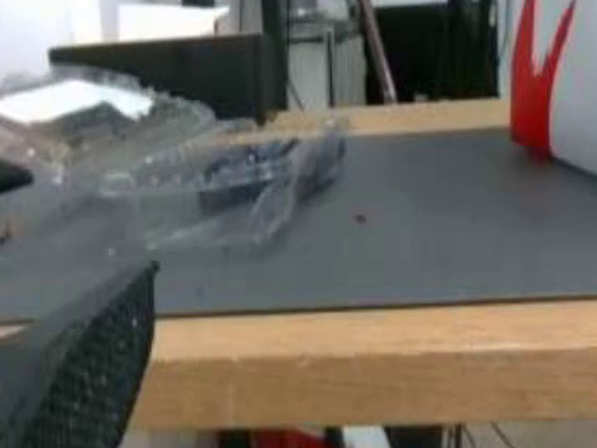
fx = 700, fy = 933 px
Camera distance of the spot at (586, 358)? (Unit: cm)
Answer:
Roughly 23.2 centimeters.
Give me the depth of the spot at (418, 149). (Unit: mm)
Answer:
Estimated at 564 millimeters.
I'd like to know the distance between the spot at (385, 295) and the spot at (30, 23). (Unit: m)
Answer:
The distance is about 0.779 meters.
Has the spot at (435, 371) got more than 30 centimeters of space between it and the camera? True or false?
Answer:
False
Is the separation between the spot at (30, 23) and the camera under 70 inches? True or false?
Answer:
True
